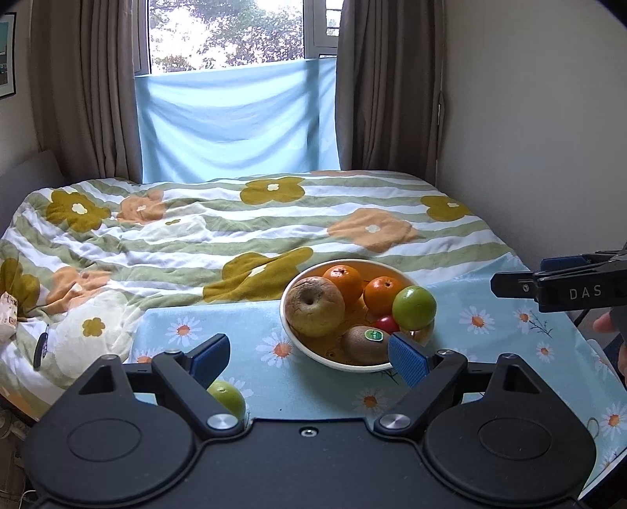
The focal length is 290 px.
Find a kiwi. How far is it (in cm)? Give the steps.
Pixel: (364, 345)
Endpoints: (364, 325), (364, 365)
Size in pixels = 365 − 325 = 40 px
Real size ≈ 4.6 cm
Depth = focal length × real size ÷ size in pixels = 290 × 4.6 ÷ 40 = 33.4 cm
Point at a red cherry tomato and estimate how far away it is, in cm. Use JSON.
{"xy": [386, 324], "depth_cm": 35.1}
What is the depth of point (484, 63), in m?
0.848
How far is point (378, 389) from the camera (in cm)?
31.1
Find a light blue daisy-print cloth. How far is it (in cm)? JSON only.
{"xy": [281, 384], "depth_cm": 32.1}
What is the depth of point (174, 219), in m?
1.015
